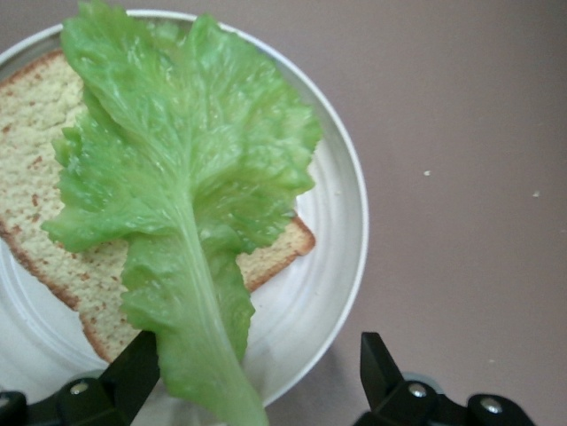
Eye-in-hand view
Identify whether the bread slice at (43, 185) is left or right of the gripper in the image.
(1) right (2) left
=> 2
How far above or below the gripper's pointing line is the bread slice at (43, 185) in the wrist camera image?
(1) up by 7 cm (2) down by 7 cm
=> 1
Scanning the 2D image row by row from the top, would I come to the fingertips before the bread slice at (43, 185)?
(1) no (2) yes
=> 1
